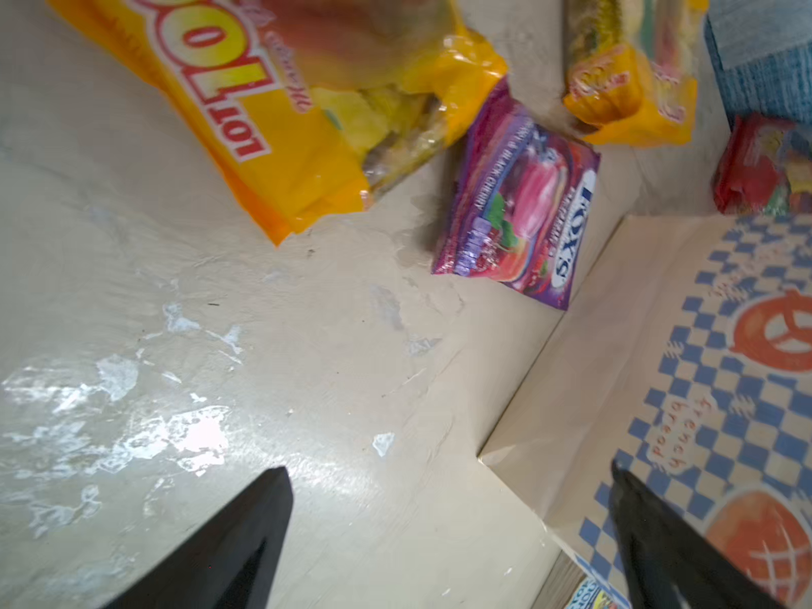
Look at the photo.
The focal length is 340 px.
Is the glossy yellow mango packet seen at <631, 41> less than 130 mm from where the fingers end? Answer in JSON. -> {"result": false}
